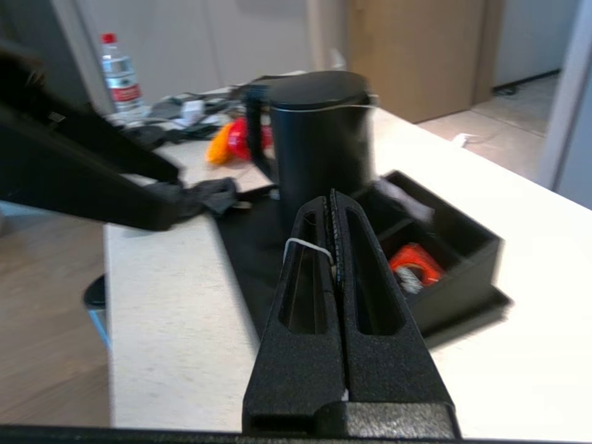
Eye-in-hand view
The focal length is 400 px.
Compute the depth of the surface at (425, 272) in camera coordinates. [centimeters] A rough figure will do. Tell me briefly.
Roughly 37 centimetres.
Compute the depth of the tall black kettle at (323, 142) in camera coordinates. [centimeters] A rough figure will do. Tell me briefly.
Roughly 43 centimetres.
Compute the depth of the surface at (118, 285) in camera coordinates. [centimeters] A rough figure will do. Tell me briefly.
Roughly 51 centimetres.
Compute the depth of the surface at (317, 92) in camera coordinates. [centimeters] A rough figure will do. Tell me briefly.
Roughly 43 centimetres.
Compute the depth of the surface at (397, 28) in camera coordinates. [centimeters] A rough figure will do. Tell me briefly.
Roughly 228 centimetres.
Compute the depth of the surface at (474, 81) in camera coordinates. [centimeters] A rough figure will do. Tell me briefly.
Roughly 256 centimetres.
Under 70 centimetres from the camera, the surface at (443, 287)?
yes
